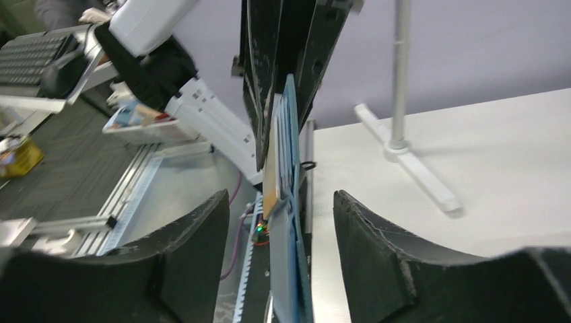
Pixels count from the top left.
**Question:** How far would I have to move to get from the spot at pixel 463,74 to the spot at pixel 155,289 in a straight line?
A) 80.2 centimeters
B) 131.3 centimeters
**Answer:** A

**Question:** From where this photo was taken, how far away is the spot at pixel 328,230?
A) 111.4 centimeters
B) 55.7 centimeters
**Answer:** B

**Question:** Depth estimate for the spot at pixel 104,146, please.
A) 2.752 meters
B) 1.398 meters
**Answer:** A

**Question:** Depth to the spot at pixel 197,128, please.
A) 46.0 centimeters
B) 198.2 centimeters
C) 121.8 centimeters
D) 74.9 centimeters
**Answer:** A

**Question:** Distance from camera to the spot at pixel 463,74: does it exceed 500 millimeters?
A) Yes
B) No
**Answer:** A

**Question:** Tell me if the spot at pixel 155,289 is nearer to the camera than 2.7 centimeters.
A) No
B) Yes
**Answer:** A

